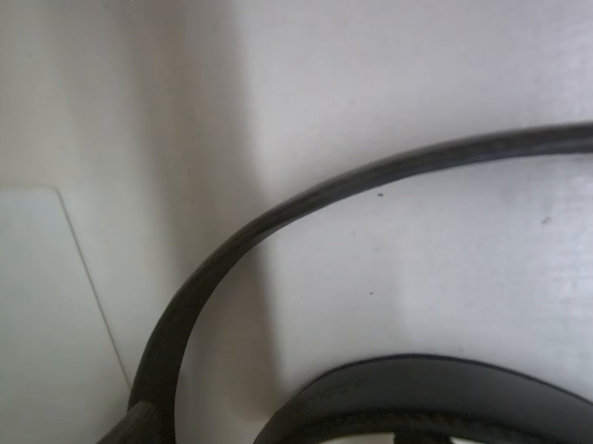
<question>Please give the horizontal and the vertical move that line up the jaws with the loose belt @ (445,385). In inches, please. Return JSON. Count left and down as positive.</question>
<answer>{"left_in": -2.1, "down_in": -0.5}</answer>
